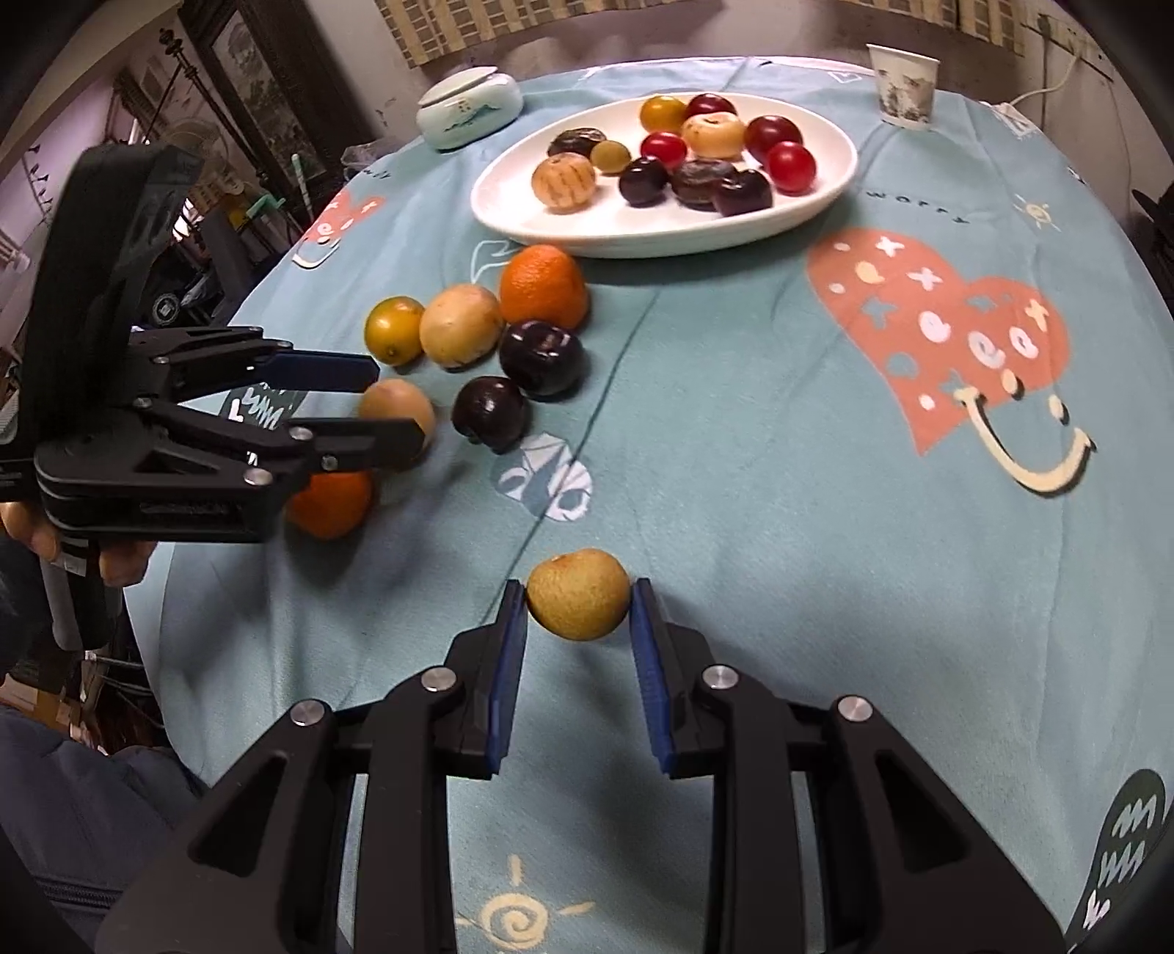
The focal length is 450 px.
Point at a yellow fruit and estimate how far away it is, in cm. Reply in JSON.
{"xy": [577, 594], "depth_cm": 10.8}
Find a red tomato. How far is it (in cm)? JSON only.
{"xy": [792, 170], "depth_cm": 18.9}
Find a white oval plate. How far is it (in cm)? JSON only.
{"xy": [495, 190], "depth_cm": 26.7}
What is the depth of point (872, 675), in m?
0.108
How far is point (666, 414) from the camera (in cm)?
17.2
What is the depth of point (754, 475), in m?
0.151
